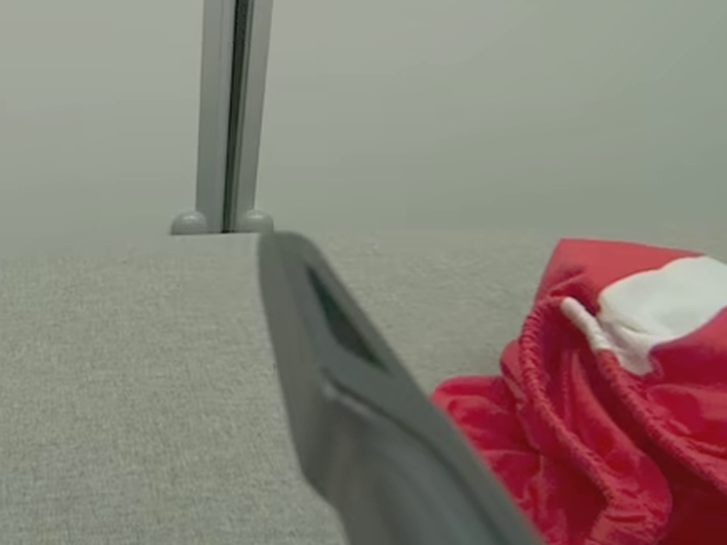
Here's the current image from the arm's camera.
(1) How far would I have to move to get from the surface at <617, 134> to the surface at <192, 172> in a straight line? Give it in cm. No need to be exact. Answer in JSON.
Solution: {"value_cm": 47}
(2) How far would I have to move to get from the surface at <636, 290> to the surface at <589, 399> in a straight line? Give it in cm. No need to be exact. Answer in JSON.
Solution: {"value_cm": 5}
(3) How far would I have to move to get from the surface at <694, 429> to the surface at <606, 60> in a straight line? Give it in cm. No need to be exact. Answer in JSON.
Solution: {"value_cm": 73}
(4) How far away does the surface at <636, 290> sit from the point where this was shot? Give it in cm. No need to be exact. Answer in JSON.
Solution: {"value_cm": 33}
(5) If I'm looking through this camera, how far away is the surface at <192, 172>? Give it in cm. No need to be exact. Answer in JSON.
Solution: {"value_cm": 86}
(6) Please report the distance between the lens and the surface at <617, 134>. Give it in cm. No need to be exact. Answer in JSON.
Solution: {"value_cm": 100}
